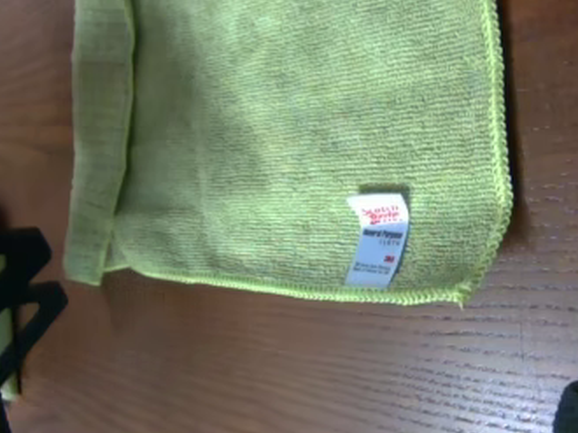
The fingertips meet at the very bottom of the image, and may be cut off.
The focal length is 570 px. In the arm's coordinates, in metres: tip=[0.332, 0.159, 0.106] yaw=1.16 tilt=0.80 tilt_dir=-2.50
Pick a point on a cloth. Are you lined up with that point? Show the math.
Cloth: pixel (288, 67)
Spot straight below the gripper: (519, 307)
Gap right in the picture ≈ -0.096 m
Gap up in the picture ≈ 0.087 m
Picture right, in the arm's axes = (cos(yaw), sin(yaw)) = (cos(1.16), sin(1.16)) = (0.399, 0.917)
Picture up, in the arm's axes = (-sin(yaw), cos(yaw)) = (-0.917, 0.399)
Move = gap right × picture right + gap up × picture up = -0.096 × (0.399, 0.917) + 0.087 × (-0.917, 0.399) = (-0.118, -0.053) m
New position = tip + move = (0.332, 0.159) + (-0.118, -0.053) = (0.214, 0.106) m
Distance to move = √((-0.118)² + (-0.053)²) = 0.129 m
Lined up (within 0.02 m)? 0.129 ≥ 0.02, so no
